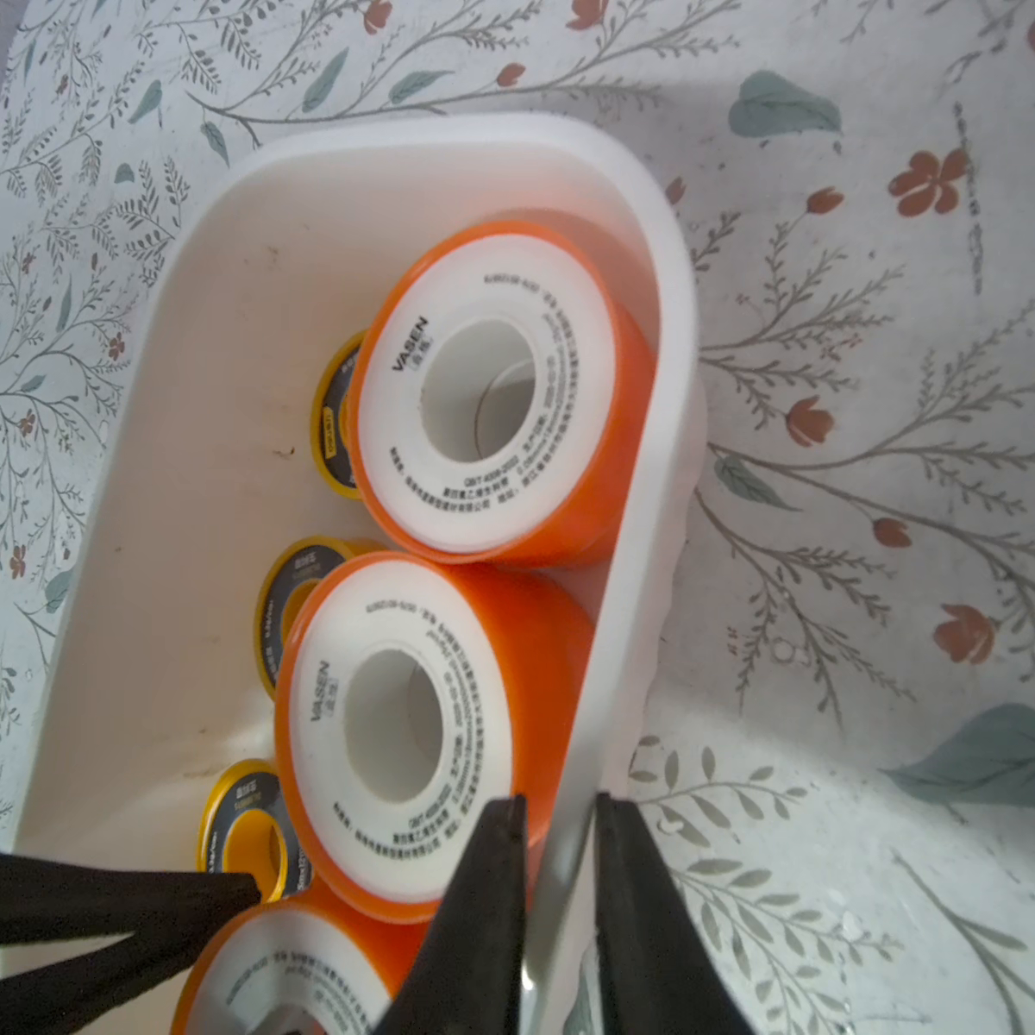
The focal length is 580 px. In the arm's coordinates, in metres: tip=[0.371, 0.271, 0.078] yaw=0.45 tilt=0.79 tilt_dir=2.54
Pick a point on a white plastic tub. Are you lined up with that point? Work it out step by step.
White plastic tub: at (327, 213)
Where the gripper would land, going straight down: (561, 836)
Gap right in the picture: about -0.079 m
Gap up in the picture: about 0.138 m
Picture right, in the arm's axes = (cos(yaw), sin(yaw)) = (cos(0.45), sin(0.45)) = (0.900, 0.435)
Picture up, in the arm's axes = (-sin(yaw), cos(yaw)) = (-0.435, 0.900)
Move = gap right * picture right + gap up * picture up = -0.079 * (0.900, 0.435) + 0.138 * (-0.435, 0.900) = (-0.131, 0.090) m
New position = tip + move = (0.371, 0.271) + (-0.131, 0.090) = (0.240, 0.361) m
Distance to move = sqrt((-0.131)^2 + 0.090^2) = 0.159 m
Lined up (within 0.02 m)? 0.159 >= 0.02, so no
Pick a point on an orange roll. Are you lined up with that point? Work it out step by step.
Orange roll: at (419, 666)
Where the gripper would land, going straight down: (561, 836)
Gap right in the picture: about -0.046 m
Gap up in the picture: about 0.024 m
Picture right, in the arm's axes = (cos(yaw), sin(yaw)) = (cos(0.45), sin(0.45)) = (0.900, 0.435)
Picture up, in the arm's axes = (-sin(yaw), cos(yaw)) = (-0.435, 0.900)
Move = gap right * picture right + gap up * picture up = -0.046 * (0.900, 0.435) + 0.024 * (-0.435, 0.900) = (-0.052, 0.002) m
New position = tip + move = (0.371, 0.271) + (-0.052, 0.002) = (0.319, 0.273) m
Distance to move = sqrt((-0.052)^2 + 0.002^2) = 0.052 m
Lined up (within 0.02 m)? 0.052 >= 0.02, so no
